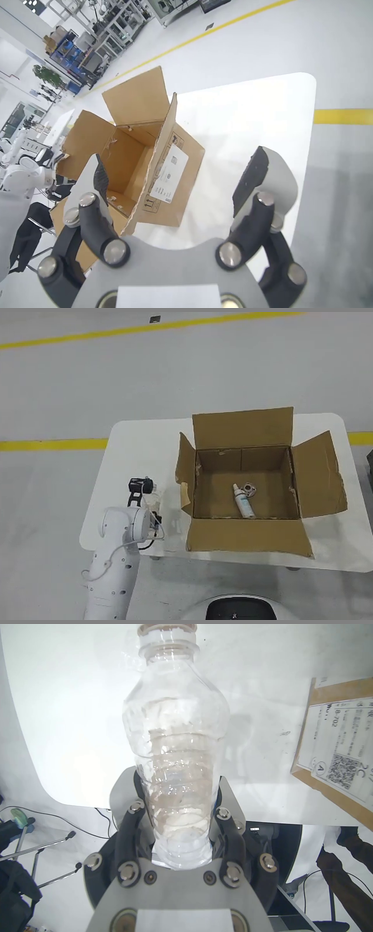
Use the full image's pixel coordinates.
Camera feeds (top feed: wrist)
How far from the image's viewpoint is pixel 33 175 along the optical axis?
437mm

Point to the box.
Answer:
(130, 151)

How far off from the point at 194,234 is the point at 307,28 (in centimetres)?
173.0

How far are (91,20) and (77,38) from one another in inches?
33.05

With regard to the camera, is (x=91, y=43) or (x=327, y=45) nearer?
(x=327, y=45)

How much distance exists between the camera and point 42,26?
4.05 m

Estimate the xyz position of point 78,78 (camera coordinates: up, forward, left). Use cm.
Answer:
(252.5, 466.1, 363.9)

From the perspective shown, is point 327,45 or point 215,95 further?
point 327,45

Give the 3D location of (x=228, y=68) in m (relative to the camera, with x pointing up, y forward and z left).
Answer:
(0.839, 1.484, -0.405)

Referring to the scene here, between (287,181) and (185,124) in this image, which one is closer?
(287,181)

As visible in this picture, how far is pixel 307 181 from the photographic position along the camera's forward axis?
799 mm

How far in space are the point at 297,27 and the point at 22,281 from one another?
4.83m

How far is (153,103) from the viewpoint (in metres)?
0.35

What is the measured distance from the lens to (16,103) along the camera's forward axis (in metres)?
4.55

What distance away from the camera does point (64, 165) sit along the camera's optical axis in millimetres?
440

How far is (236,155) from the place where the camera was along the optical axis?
40.8 centimetres

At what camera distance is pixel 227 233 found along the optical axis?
342mm

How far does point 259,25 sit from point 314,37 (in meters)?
0.62
